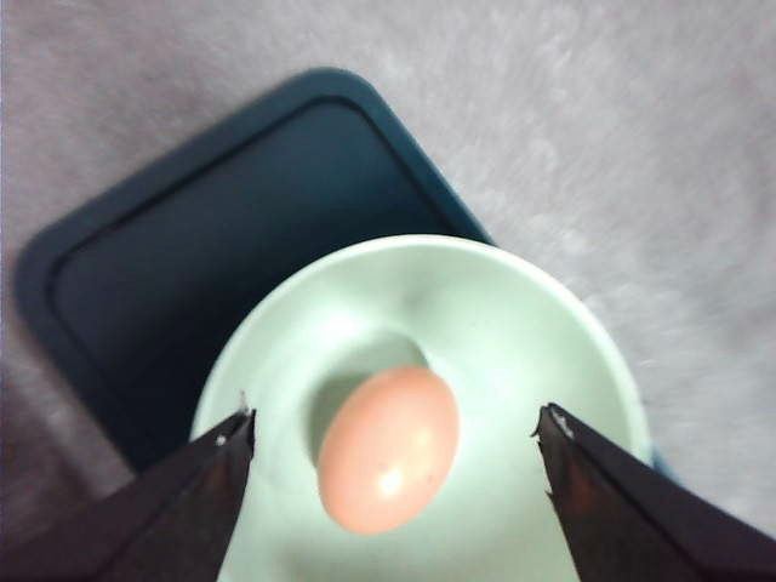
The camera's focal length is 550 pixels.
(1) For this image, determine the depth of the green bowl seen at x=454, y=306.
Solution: 0.206 metres
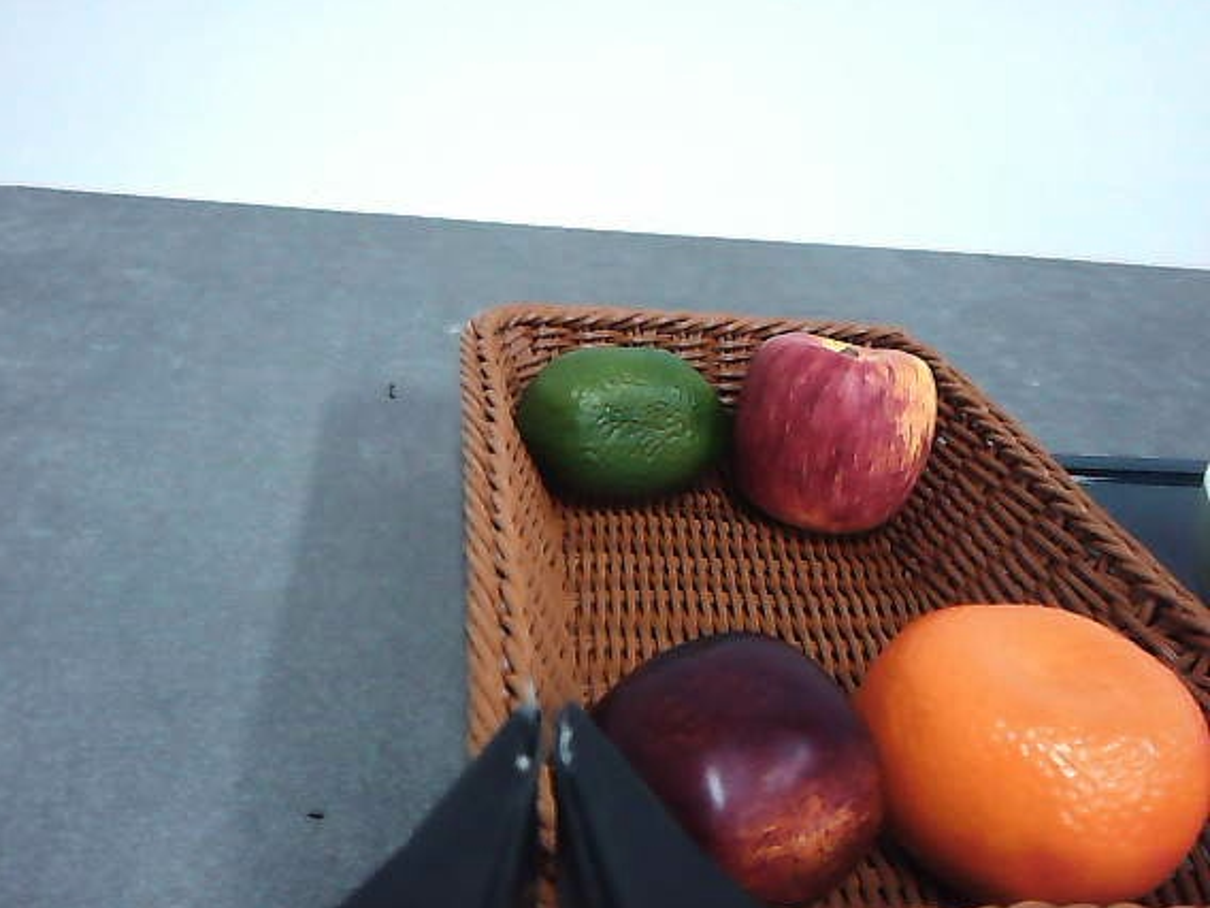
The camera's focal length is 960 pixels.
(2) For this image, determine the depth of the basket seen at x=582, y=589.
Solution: 0.327 metres
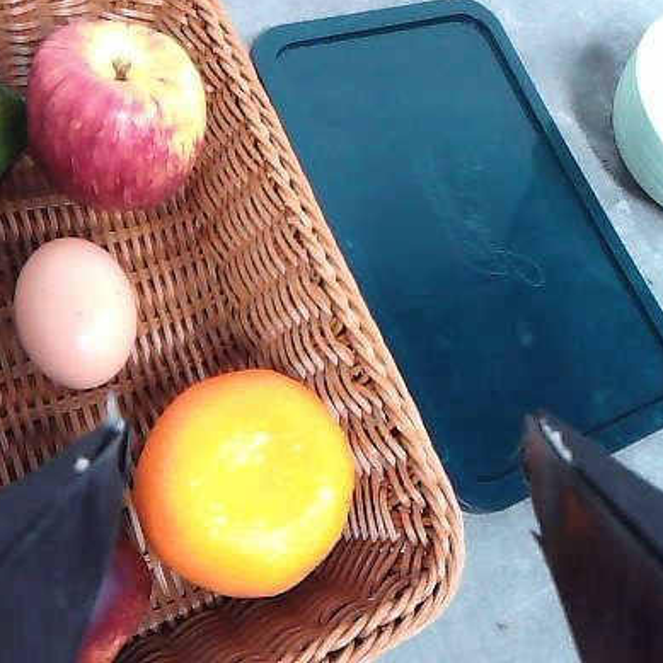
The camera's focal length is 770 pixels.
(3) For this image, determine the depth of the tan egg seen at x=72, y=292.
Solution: 0.288 metres
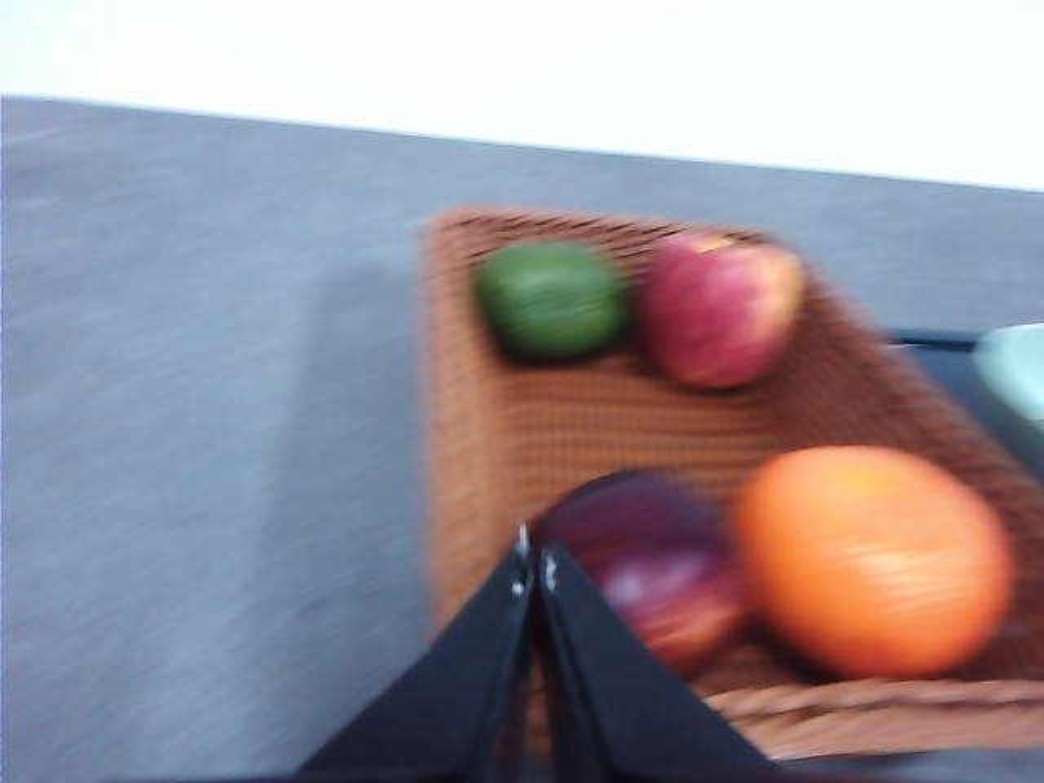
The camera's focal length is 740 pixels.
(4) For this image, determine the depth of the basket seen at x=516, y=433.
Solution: 0.320 metres
